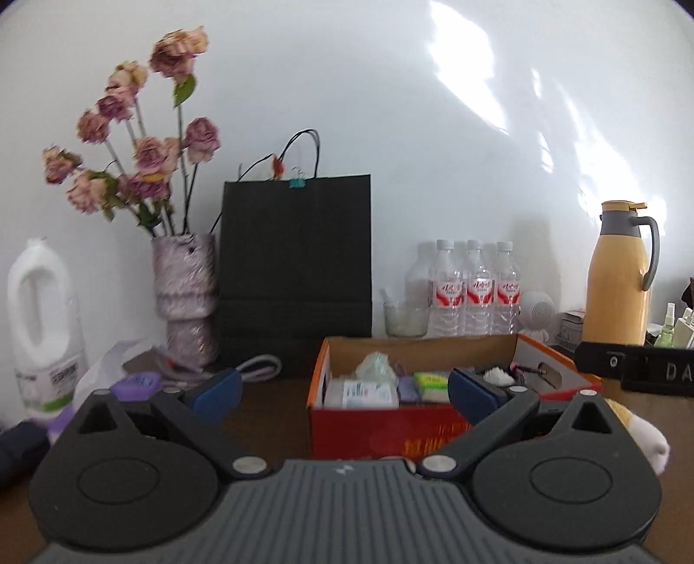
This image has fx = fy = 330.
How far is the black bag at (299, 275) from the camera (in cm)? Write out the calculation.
True span: about 24.9 cm
Edge pixels: (220, 277), (371, 275)
Span in the image = sqrt((371 - 220)^2 + (277 - 275)^2) = 151 px
Distance = focal length * true span / span in the image = 330 * 24.9 / 151 = 54.4 cm
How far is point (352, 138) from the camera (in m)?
0.587
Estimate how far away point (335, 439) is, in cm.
27.8
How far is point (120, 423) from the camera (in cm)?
6.4
